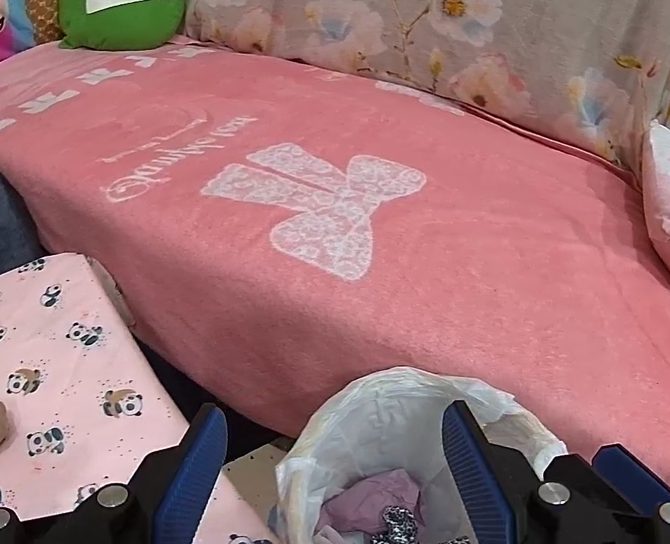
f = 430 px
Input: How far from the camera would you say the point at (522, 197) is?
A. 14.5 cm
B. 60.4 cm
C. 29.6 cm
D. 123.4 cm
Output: B
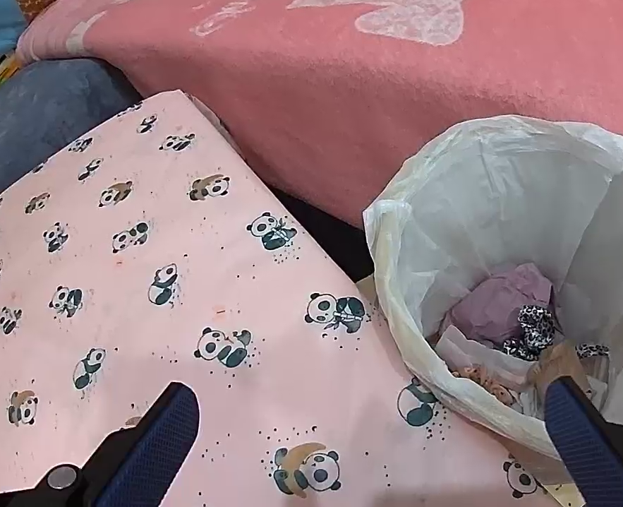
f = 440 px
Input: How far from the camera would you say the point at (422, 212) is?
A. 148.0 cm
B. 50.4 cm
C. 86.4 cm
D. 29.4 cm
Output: D
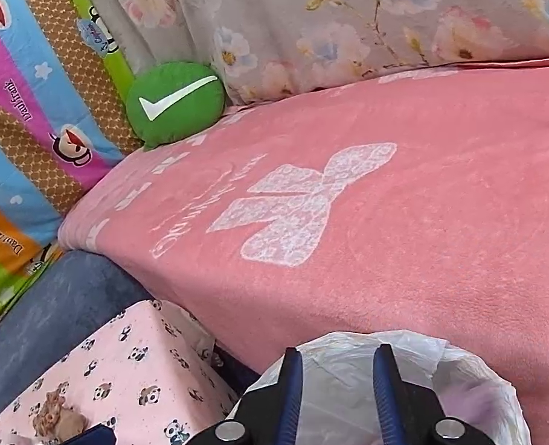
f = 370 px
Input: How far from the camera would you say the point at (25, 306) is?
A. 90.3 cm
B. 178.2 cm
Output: A
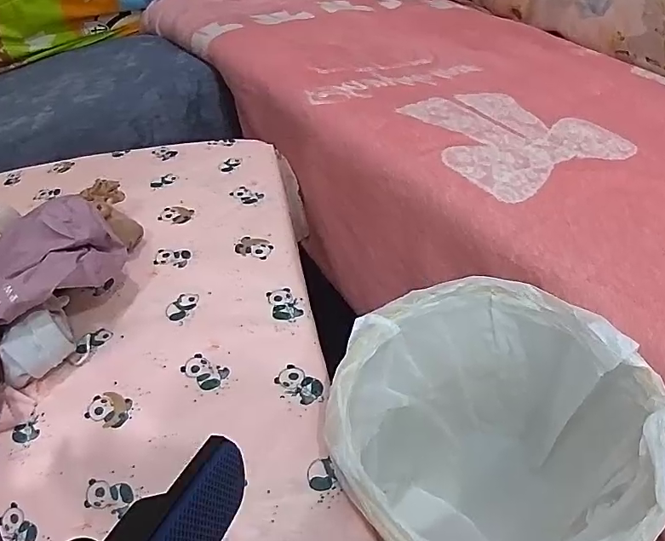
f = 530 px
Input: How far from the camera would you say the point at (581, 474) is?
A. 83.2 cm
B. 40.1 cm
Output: B
